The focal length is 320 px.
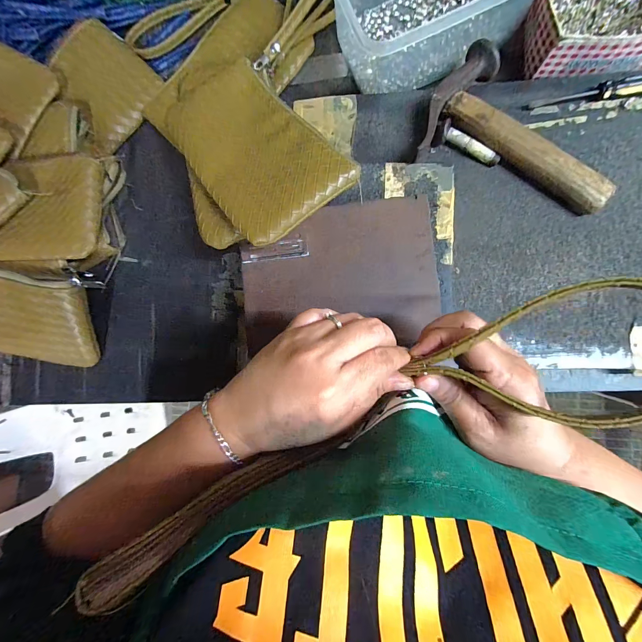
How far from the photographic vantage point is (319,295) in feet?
0.948

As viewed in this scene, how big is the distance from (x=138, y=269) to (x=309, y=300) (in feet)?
0.793

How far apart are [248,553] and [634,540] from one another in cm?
17.4

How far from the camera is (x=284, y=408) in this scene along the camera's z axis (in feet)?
0.553

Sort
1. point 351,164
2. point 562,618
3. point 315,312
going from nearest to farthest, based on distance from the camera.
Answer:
point 562,618, point 315,312, point 351,164

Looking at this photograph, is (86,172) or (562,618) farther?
(86,172)

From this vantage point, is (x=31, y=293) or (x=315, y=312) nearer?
(x=315, y=312)

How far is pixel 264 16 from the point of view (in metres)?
0.377

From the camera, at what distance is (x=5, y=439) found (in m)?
0.798

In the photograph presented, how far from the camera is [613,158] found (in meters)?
0.321

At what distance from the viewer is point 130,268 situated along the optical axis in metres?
0.390

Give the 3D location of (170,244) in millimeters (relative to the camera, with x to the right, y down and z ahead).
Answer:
(-186, -95, 390)

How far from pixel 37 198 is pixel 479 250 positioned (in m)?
0.472

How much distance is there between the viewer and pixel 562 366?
0.317 m

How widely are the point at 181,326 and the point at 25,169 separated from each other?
233mm

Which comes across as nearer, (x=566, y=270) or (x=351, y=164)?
(x=351, y=164)

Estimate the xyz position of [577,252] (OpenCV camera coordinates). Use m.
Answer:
(0.262, -0.070, 0.321)

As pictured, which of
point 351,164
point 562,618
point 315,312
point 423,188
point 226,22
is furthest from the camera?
point 226,22

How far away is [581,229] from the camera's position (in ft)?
1.054

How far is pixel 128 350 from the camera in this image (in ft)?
1.280

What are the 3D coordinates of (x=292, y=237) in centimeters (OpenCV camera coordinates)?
(-2.6, -7.8, 29.3)

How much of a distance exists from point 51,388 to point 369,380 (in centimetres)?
43.3

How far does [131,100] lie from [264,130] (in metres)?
0.218
